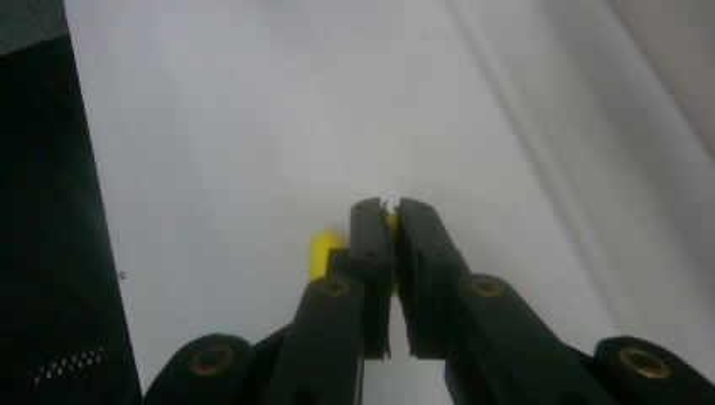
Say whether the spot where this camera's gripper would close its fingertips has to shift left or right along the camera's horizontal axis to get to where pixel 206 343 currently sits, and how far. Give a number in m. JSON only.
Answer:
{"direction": "left", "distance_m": 0.033}

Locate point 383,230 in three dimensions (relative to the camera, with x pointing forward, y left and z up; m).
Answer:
(0.089, -0.006, -0.007)

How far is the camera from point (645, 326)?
12.4 cm

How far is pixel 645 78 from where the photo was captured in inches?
5.54

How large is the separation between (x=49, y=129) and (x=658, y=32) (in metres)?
0.280

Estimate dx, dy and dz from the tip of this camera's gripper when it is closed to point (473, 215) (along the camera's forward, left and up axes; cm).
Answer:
(2.2, -3.4, 0.2)

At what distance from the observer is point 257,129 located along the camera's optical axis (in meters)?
0.147

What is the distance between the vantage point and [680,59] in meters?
0.139

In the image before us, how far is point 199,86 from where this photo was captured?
0.152 metres

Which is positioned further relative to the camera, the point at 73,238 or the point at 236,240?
the point at 73,238

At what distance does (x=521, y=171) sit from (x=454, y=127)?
0.030 metres

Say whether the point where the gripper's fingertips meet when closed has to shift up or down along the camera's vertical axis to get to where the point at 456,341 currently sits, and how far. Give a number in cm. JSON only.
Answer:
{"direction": "down", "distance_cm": 2.0}

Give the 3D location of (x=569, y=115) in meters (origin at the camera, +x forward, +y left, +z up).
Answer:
(0.140, -0.081, 0.033)

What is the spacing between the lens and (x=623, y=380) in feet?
0.168

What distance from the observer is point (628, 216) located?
0.131 metres

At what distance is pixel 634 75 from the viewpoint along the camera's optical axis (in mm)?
141

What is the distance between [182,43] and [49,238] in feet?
0.342

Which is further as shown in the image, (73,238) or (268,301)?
(73,238)

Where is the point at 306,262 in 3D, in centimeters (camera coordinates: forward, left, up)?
(13.5, 1.9, -2.2)

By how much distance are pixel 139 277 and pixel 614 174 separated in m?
0.182

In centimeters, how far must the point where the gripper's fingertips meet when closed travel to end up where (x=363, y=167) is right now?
3.5

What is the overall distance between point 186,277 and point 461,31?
14.6cm

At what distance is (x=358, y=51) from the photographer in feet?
0.494

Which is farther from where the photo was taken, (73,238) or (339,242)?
(73,238)
